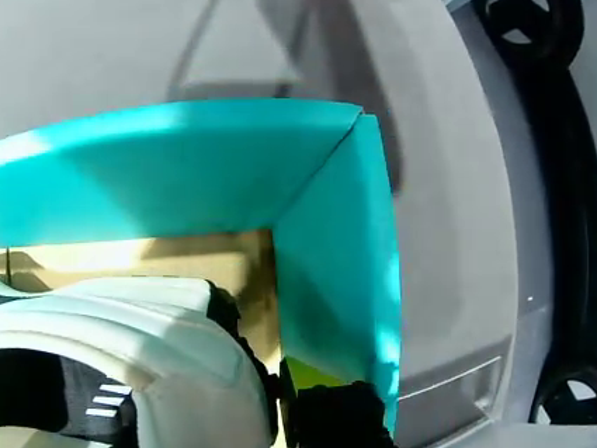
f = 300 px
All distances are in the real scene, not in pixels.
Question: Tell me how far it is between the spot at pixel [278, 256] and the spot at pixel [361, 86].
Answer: 17.3 centimeters

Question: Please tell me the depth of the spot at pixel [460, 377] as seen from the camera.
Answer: 24.2 centimeters

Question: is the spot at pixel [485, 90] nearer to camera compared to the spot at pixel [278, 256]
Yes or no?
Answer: no

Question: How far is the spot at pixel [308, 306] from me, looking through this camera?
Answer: 12.9 centimeters

